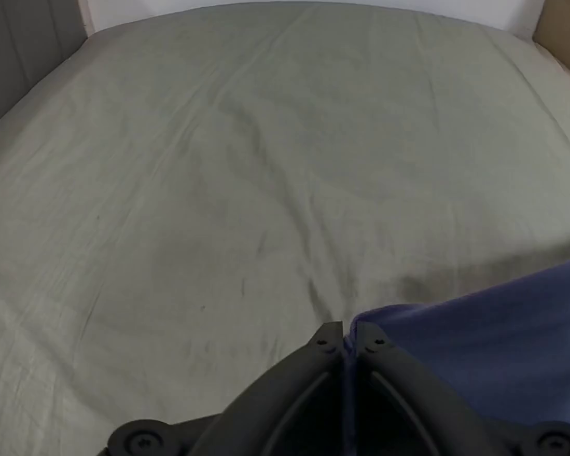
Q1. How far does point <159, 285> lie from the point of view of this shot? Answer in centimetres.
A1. It's about 20.5cm away.

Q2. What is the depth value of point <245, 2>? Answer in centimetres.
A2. 67.5cm, roughly.

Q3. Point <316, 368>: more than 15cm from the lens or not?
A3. No

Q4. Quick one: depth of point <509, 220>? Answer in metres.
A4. About 0.209m.

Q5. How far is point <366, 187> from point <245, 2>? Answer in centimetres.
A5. They're about 76.3cm apart.

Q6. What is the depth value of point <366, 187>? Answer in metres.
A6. Roughly 0.242m.

